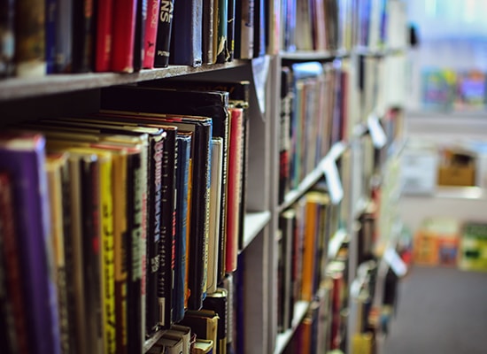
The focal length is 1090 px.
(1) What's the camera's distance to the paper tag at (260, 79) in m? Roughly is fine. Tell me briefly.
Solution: Roughly 1.7 metres from the viewpoint.
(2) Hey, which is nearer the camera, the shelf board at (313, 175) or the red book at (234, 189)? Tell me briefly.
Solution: The red book is closest.
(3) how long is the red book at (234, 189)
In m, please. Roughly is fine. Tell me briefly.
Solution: That's around 0.2 metres.
